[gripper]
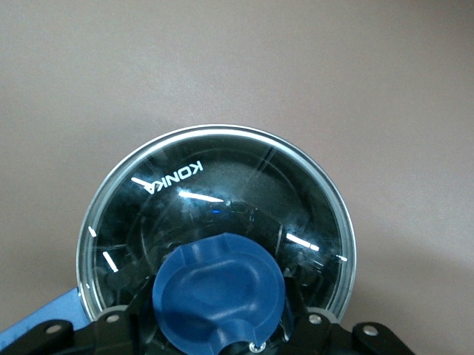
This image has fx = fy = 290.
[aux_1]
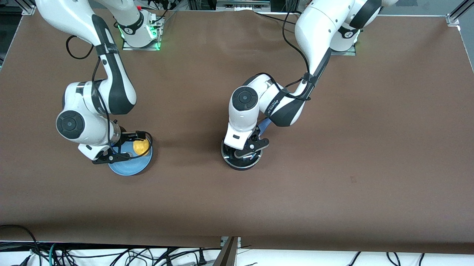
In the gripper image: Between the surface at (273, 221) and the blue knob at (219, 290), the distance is 6.2 centimetres.
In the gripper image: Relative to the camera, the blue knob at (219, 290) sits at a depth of 12.5 centimetres.
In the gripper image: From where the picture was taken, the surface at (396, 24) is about 26.4 centimetres away.
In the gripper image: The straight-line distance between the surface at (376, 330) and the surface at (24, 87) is 31.0 centimetres.
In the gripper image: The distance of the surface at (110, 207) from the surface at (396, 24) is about 29.0 centimetres.
